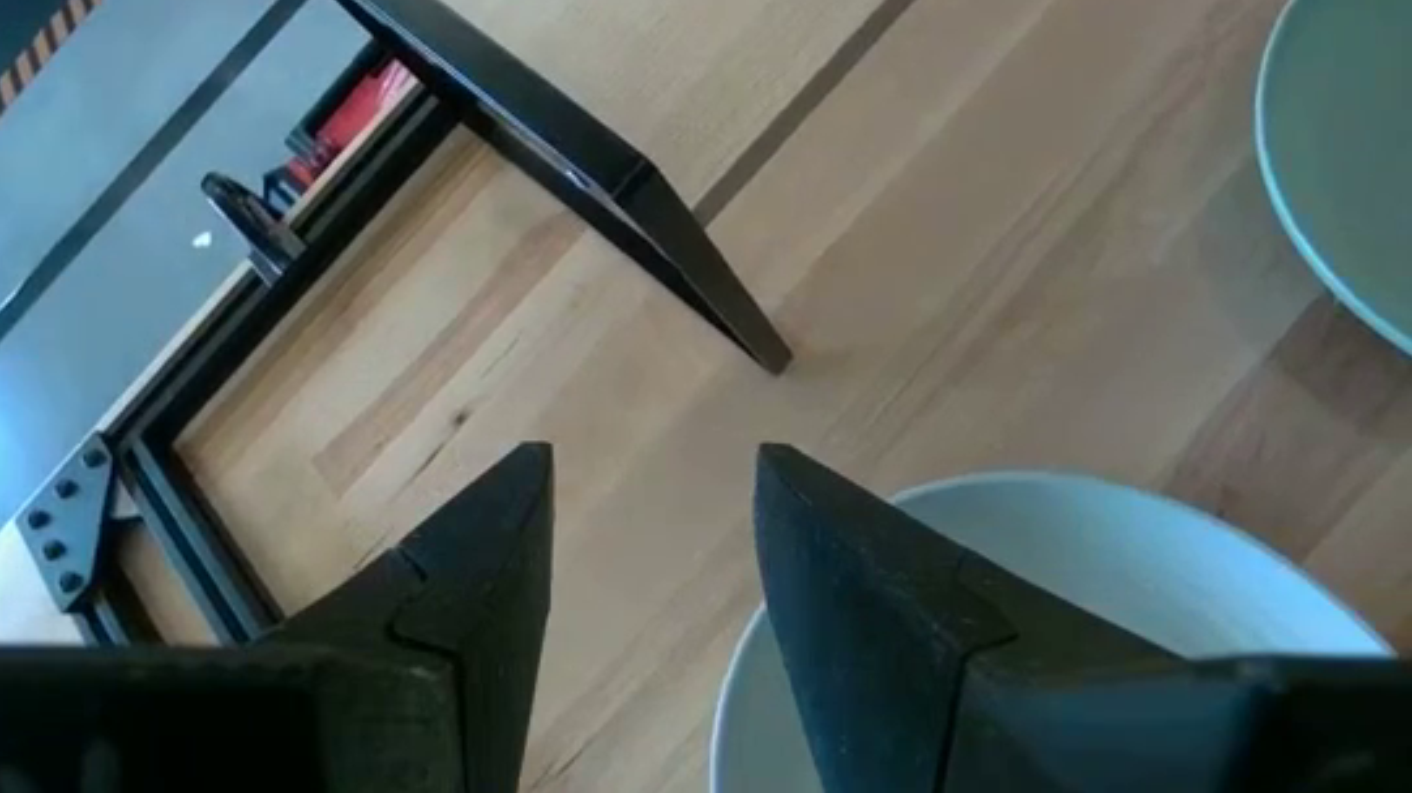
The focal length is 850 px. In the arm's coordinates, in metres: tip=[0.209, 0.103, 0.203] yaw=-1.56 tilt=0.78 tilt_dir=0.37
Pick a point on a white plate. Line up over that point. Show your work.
White plate: at (1147, 562)
Spot straight below the gripper: (822, 598)
Offset right in the image ≈ 0.100 m
Offset up in the image ≈ 0.007 m
Image right, in the arm's axes = (cos(yaw), sin(yaw)) = (cos(-1.56), sin(-1.56)) = (0.011, -1.000)
Image up, in the arm's axes = (-sin(yaw), cos(yaw)) = (1.000, 0.011)
Move = offset right * image right + offset up * image up = 0.100 * (0.011, -1.000) + 0.007 * (1.000, 0.011) = (0.008, -0.100) m
New position = tip + move = (0.209, 0.103) + (0.008, -0.100) = (0.217, 0.003) m
Distance to move = sqrt(0.008^2 + (-0.100)^2) = 0.100 m
Lined up to begin with (within 0.02 m)? 0.100 >= 0.02, so no
